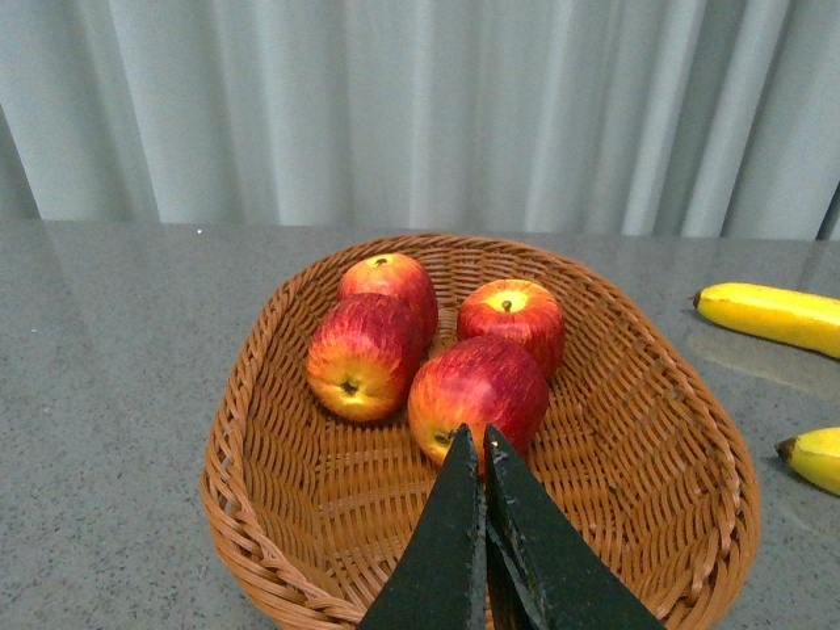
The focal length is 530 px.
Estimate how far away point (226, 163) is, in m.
0.648
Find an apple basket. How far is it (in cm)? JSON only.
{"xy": [313, 498], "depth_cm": 26.4}
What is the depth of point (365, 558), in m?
0.235
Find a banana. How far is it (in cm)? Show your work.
Pixel: (803, 320)
Opposite edges: (763, 337), (777, 287)
Span in pixels = √((777 − 763)² + (337 − 287)²) = 52 px
Actual span ≈ 4.2 cm
Distance = focal length × actual span / span in pixels = 530 × 4.2 / 52 = 42.8 cm
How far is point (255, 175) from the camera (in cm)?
65.7
